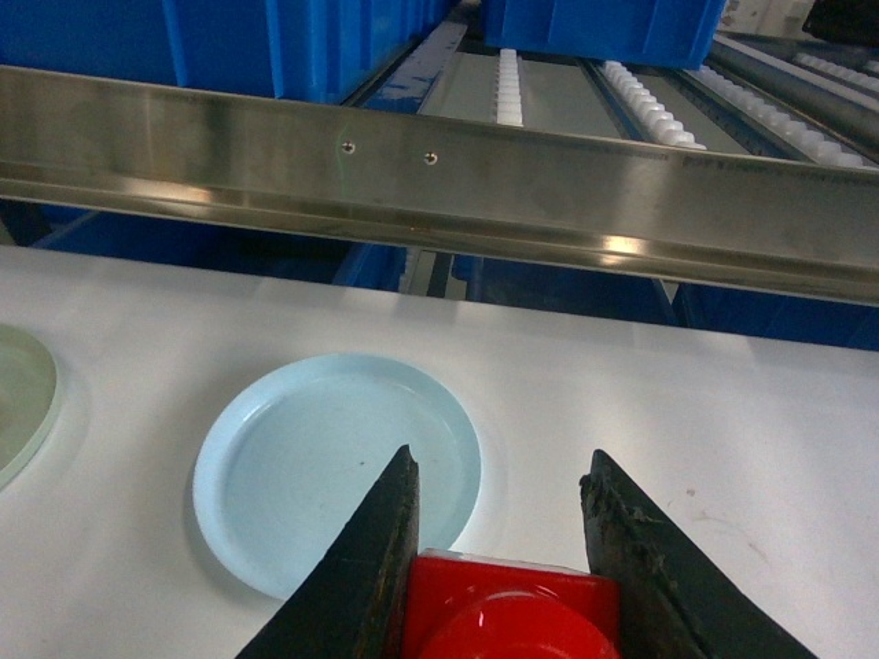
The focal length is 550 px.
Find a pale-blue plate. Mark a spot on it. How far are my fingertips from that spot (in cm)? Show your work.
Where the fingertips would meet: pixel (498, 463), depth ≈ 10.1 cm
Pale-blue plate: pixel (297, 449), depth ≈ 37.7 cm
Ahead = object depth - fingertip depth = 37.7 - 10.1 = 27.6 cm
Right of the fingertips ≈ -11.4 cm
Down from the fingertips ≈ 5.3 cm
Straight-line distance = √(ahead² + right² + down²) = √(27.6² + (-11.4)² + 5.3²) = 30.3 cm
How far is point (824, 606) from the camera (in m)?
0.338
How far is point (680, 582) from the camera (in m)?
0.067
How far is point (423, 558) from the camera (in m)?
0.081
